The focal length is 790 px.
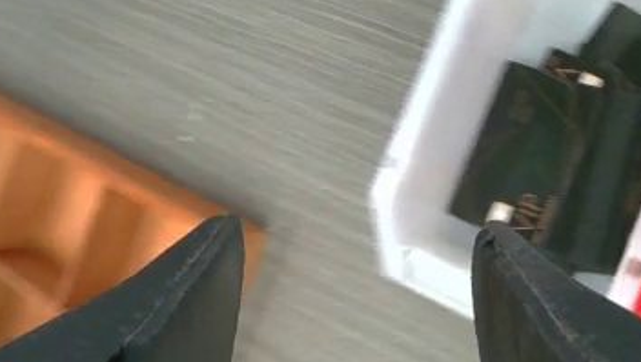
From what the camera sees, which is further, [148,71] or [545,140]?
[148,71]

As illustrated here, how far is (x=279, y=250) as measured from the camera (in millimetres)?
464

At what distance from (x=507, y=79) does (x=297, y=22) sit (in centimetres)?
14.0

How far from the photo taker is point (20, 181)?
0.524m

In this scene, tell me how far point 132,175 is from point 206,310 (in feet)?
1.237

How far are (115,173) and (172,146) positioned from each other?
1.95 inches

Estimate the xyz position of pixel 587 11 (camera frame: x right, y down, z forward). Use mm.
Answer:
(135, -85, 386)

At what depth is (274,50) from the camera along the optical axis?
0.479 metres

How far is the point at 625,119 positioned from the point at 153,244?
0.958 ft

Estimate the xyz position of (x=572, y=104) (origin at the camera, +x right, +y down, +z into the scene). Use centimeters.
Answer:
(12.4, -3.8, 37.9)

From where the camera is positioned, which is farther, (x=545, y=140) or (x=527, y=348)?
(x=545, y=140)

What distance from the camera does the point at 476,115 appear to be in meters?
0.394

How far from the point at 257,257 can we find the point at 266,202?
0.106ft

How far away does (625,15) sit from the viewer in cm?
37.3

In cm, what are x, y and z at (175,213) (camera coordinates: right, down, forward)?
(-7.9, 1.8, 44.4)

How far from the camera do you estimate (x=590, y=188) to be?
373 mm

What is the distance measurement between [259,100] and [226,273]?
35.5 cm

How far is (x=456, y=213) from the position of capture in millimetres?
404

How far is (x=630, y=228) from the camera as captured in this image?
0.367 metres

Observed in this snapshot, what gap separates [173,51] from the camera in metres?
0.517

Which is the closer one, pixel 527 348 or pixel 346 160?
pixel 527 348

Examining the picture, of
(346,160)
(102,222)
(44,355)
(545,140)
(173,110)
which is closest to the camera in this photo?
(44,355)

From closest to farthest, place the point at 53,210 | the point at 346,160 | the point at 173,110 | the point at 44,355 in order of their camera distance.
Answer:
the point at 44,355, the point at 346,160, the point at 173,110, the point at 53,210
